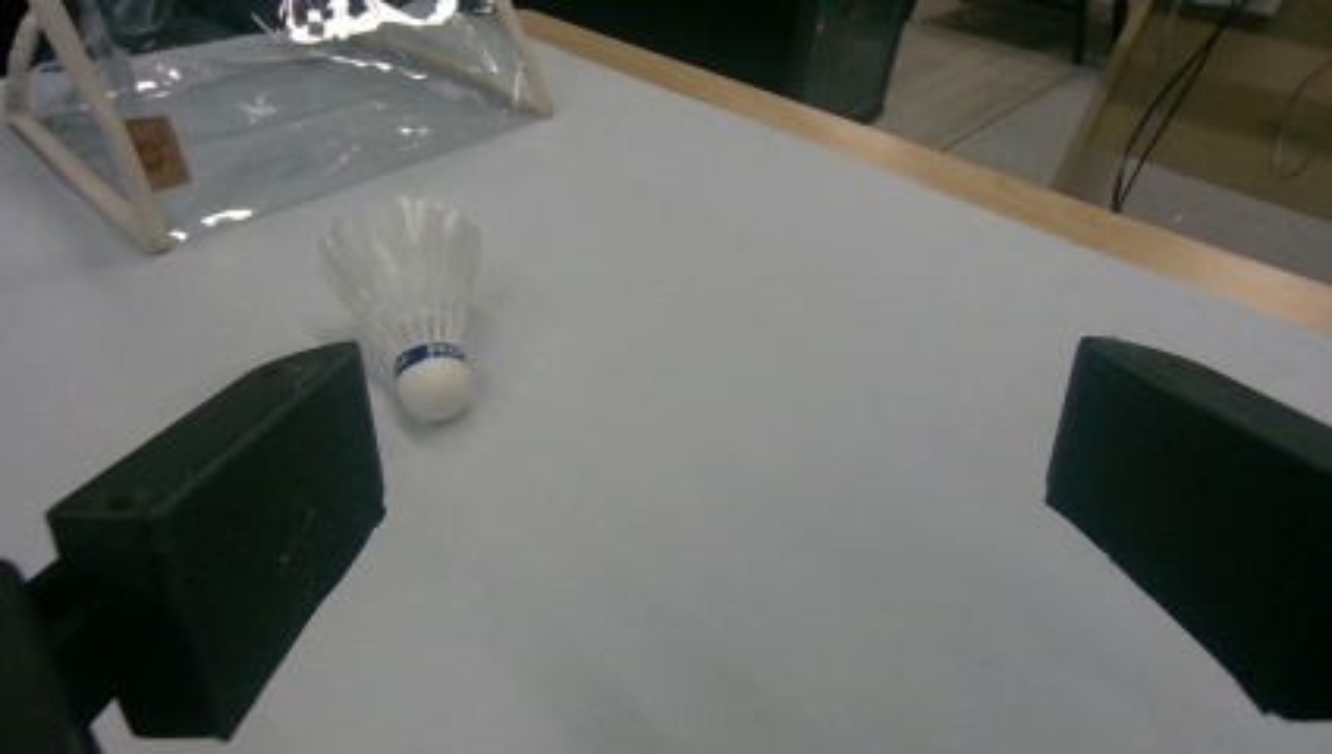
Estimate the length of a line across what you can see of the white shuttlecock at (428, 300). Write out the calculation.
Actual size ≈ 7.1 cm
Edges: (375, 206), (469, 370)
Size in the image = sqrt((469 - 375)^2 + (370 - 206)^2) = 189 px
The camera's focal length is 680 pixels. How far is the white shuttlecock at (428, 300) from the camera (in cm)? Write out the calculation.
Distance from the camera = focal length * actual size / size in the image = 680 * 7.1 / 189 = 25.5 cm
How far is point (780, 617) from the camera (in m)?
0.20
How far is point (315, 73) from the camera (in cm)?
49.8
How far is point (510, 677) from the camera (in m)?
0.18
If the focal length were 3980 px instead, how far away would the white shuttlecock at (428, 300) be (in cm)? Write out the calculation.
Distance from the camera = focal length * actual size / size in the image = 3980 * 7.1 / 189 = 149.5 cm
